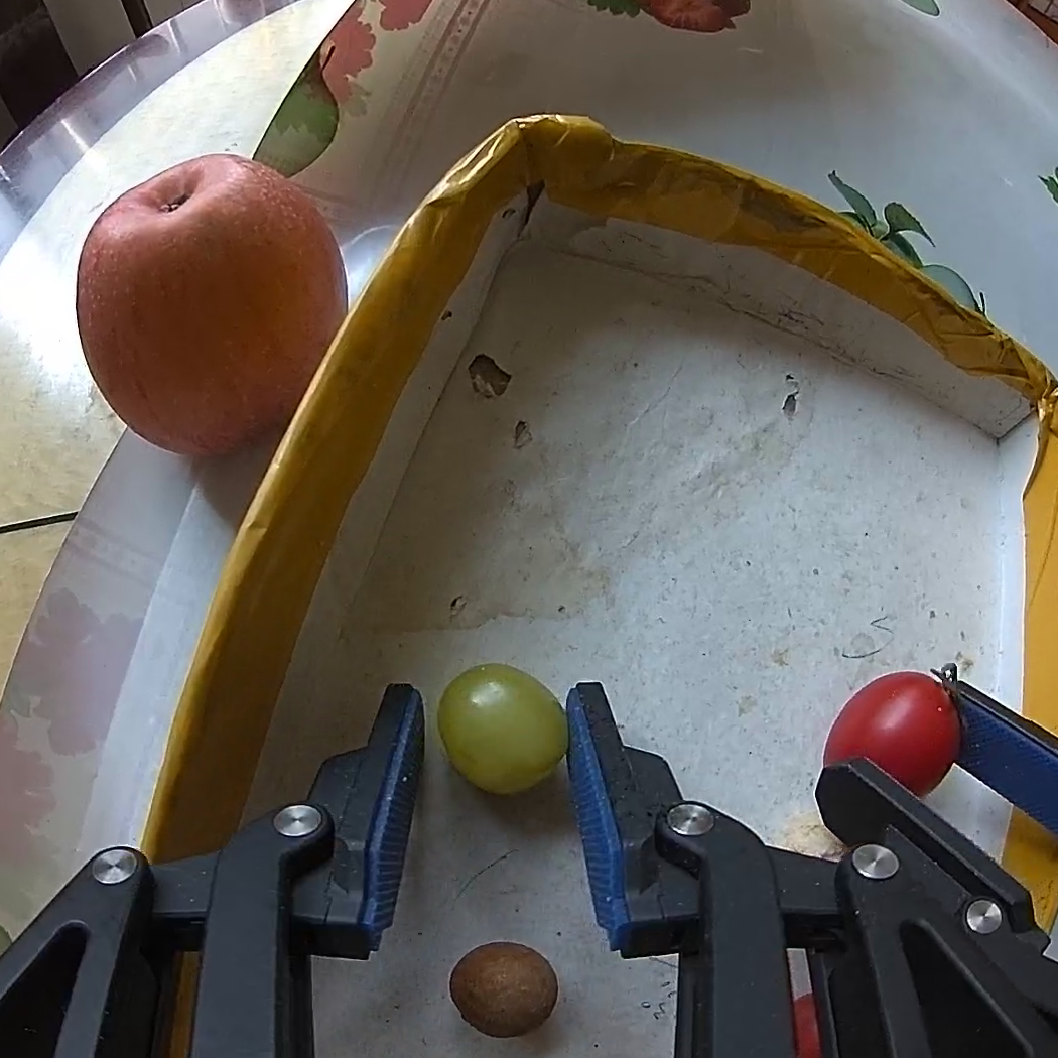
### Ignoring how they appear in the image, which is bigger: the green grape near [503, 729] or the large apple?
the large apple

### Moving the yellow-rimmed shallow box near [632, 419] toward the large apple: is that a move to the left or to the right in this view?
left

### Looking at this image, is the green grape placed to the right or the left of the large apple?
right

### in the photo, does the yellow-rimmed shallow box near [632, 419] have to go down or up to get to the green grape?
down

